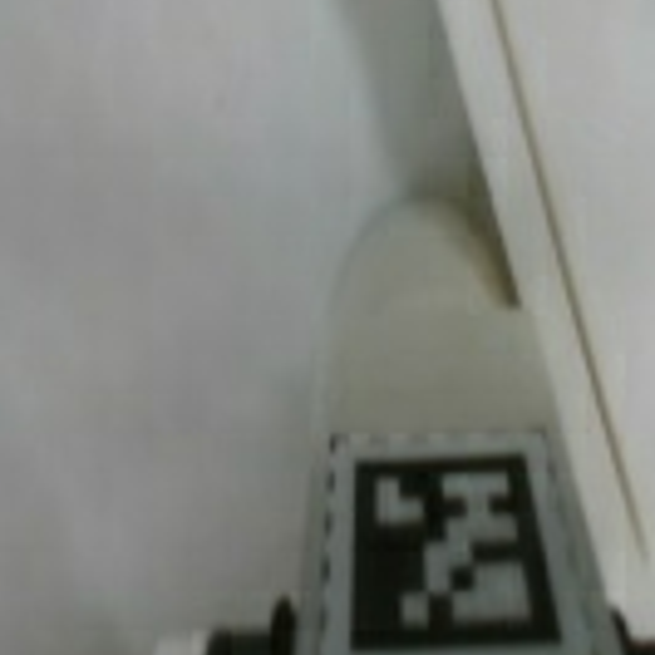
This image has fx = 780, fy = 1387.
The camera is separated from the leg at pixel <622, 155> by 4 inches.
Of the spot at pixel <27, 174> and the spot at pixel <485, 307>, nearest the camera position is the spot at pixel <485, 307>.
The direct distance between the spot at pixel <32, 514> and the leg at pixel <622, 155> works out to 4 inches.
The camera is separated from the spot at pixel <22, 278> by 6 inches.
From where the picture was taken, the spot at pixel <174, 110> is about 5 inches away.
